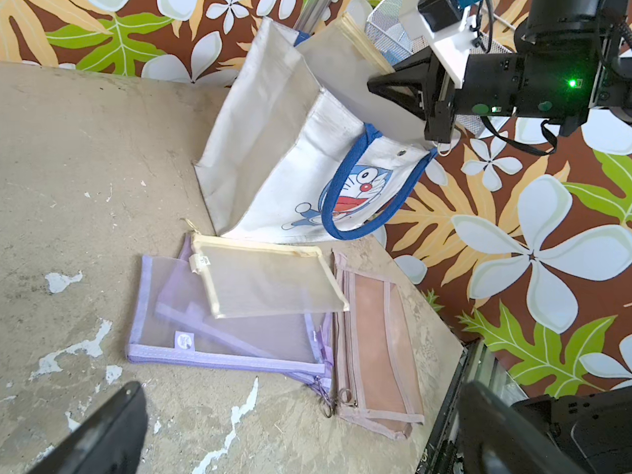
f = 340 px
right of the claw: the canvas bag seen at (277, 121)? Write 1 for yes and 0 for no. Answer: 0
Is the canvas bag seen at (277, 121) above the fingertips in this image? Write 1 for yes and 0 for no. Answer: 1.
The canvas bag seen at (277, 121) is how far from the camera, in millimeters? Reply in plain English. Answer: 414 mm from the camera.
